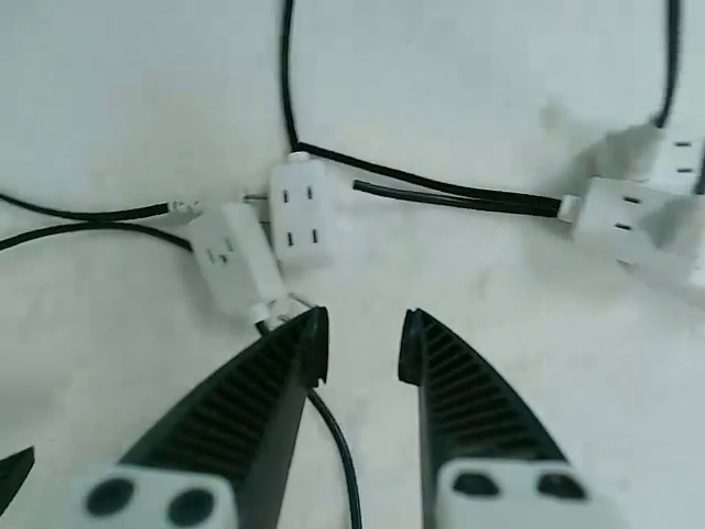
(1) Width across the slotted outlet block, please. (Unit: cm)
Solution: about 2.9 cm
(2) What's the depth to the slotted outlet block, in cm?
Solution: about 23.1 cm
